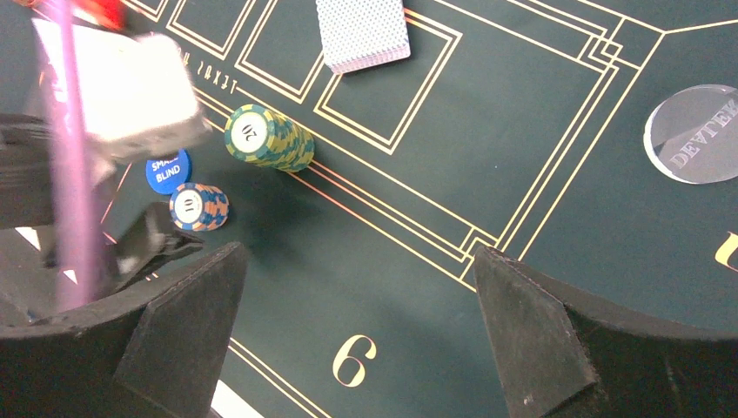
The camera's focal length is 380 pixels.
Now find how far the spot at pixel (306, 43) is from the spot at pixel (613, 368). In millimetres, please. 323 mm
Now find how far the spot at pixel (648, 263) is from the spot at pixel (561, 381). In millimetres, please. 219 mm
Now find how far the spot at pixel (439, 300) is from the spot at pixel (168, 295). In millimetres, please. 223 mm
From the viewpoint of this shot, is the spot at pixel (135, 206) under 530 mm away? yes
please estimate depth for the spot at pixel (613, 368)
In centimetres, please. 6.8 cm
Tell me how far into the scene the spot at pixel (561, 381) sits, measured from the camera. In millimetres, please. 85 mm
